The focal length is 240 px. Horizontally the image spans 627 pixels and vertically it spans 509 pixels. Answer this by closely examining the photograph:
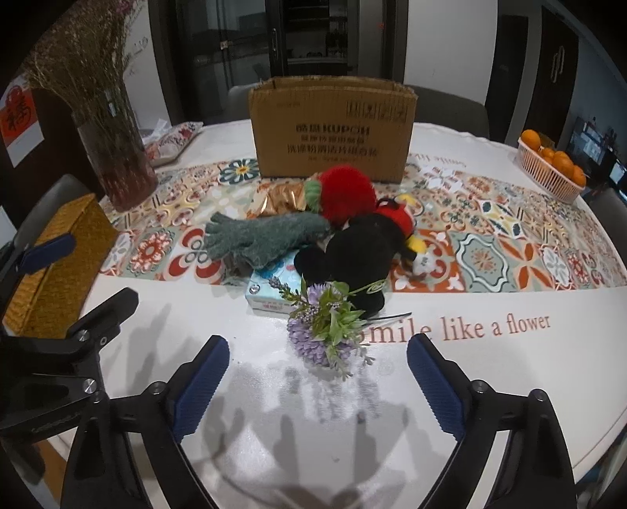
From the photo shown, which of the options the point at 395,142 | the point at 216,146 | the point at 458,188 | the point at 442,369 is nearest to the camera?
the point at 442,369

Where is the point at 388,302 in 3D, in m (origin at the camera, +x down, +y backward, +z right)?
(0.033, -0.236, 0.072)

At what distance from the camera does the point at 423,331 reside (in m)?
0.214

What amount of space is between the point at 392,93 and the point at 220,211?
0.295 m

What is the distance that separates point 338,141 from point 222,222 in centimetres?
19.9

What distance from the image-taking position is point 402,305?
23.3 cm

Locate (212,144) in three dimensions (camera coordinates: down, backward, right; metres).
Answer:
(-0.316, -0.510, -0.262)

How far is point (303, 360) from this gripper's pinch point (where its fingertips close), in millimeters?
87

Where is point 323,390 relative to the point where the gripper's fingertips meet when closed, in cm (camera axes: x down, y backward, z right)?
(6.5, -5.7, 0.4)

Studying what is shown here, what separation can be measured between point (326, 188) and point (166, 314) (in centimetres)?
22.7

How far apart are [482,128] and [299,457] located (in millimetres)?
993

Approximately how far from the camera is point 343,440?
0.522 ft

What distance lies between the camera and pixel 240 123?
0.599 m

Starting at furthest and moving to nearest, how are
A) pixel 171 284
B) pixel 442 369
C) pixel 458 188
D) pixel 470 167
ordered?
pixel 470 167, pixel 458 188, pixel 171 284, pixel 442 369

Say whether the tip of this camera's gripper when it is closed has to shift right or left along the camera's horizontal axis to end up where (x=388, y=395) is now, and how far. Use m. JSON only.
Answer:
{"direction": "right", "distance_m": 0.060}

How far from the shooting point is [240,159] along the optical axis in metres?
0.436

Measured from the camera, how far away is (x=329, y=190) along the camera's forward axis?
251mm

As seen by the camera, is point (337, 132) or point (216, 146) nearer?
point (337, 132)

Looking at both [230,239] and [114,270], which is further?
[114,270]

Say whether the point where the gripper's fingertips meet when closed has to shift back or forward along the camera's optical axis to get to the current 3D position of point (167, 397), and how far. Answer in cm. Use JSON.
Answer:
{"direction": "back", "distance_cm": 6.7}

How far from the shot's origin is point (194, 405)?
0.233 feet

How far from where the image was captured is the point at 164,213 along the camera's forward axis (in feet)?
1.128

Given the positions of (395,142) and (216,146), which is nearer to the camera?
(395,142)

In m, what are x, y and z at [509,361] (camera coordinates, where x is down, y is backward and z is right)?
(0.098, -0.183, 0.206)

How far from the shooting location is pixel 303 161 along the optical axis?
348 mm

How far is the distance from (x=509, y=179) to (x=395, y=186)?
352 millimetres

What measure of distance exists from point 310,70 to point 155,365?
3.045m
